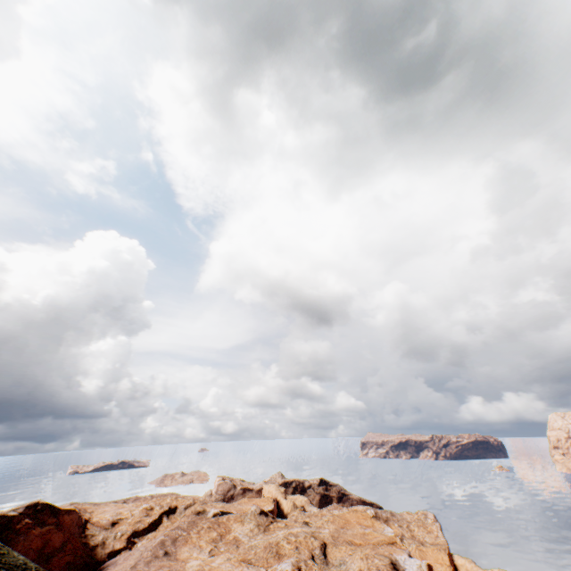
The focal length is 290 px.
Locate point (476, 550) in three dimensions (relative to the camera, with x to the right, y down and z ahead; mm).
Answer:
(42313, 58489, 63125)

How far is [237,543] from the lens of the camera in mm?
43562

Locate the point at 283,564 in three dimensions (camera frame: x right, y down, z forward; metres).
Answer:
(-0.25, 31.40, 32.16)

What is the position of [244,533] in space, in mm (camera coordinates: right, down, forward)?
(-6875, 41029, 47312)

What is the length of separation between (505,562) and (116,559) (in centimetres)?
7253

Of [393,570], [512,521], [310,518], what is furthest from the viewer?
[512,521]

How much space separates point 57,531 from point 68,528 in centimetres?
228

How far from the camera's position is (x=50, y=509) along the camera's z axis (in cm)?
3966

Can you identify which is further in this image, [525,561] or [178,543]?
[525,561]

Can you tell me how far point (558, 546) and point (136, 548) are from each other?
8824 centimetres

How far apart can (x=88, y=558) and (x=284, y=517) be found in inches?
1778

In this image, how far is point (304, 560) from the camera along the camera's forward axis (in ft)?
110

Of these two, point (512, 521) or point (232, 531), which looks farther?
point (512, 521)

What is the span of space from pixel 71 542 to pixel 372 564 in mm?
40992

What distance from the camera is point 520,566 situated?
55.9 m

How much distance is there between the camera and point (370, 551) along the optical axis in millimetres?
34625

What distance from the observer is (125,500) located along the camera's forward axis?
77.1 metres

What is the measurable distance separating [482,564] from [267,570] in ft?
173

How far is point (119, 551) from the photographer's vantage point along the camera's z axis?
46.1m

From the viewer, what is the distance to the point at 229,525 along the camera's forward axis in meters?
50.2

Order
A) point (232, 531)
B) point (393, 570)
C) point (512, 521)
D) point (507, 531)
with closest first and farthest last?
point (393, 570), point (232, 531), point (507, 531), point (512, 521)

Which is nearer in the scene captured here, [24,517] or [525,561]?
[24,517]

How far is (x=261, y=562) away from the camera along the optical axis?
116 feet
